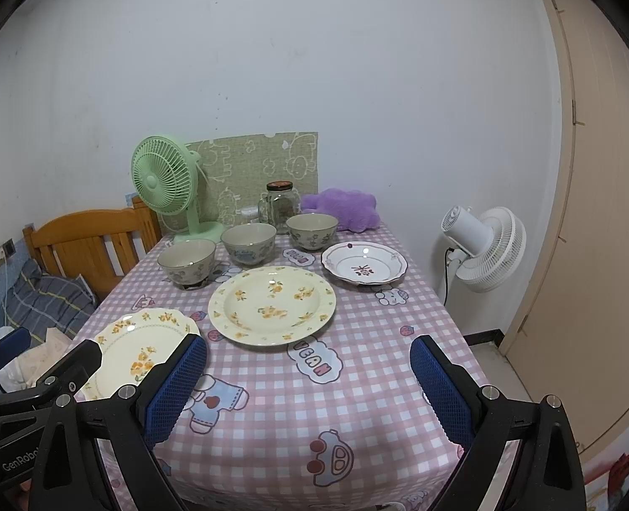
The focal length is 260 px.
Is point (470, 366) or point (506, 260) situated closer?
point (470, 366)

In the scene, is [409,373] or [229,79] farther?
[229,79]

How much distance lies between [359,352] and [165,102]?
0.854 meters

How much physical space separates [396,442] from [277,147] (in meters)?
0.745

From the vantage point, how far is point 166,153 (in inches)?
19.25

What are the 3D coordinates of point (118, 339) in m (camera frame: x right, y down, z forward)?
(-0.324, 0.136, 0.319)

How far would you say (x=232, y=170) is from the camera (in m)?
0.731

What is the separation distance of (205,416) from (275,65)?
0.819 m

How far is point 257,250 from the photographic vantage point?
51.9 cm

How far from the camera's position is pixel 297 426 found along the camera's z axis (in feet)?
0.795

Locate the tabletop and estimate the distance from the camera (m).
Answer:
[268, 418], 0.251 m

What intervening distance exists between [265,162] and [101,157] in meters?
0.629

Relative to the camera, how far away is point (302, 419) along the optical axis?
25.1cm

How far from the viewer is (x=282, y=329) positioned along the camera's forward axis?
0.369 m

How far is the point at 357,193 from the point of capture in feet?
2.391

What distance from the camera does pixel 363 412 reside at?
25.8 cm

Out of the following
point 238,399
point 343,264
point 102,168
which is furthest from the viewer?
point 102,168

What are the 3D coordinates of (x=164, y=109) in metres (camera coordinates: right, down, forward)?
(-0.465, -0.463, 0.615)
